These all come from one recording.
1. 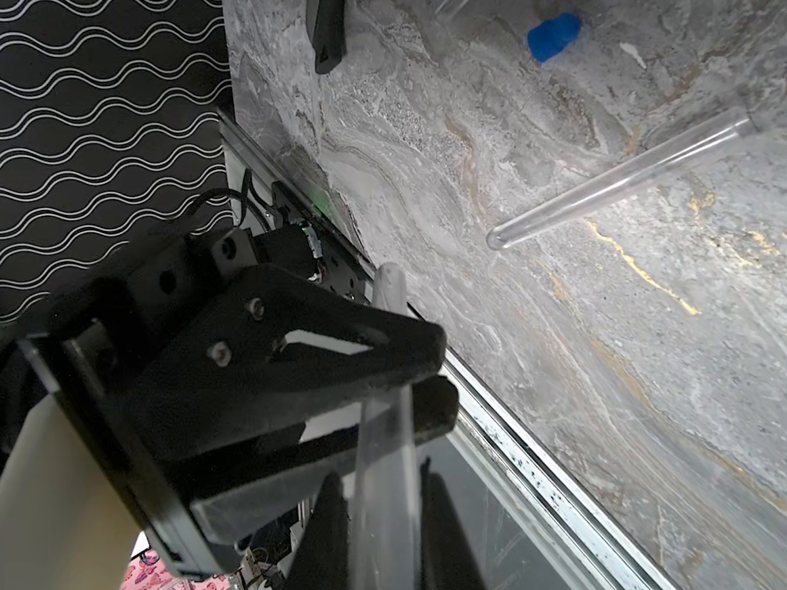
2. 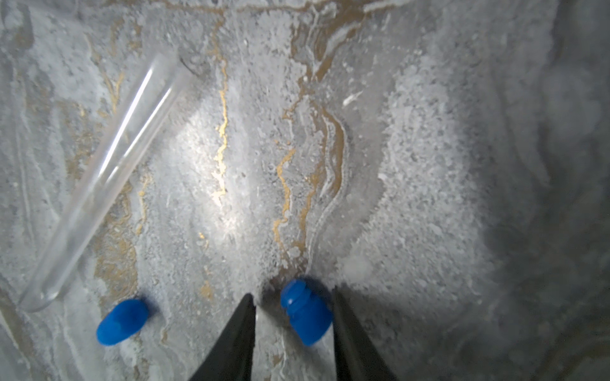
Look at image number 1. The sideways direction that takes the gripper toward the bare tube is right.
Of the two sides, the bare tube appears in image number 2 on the left.
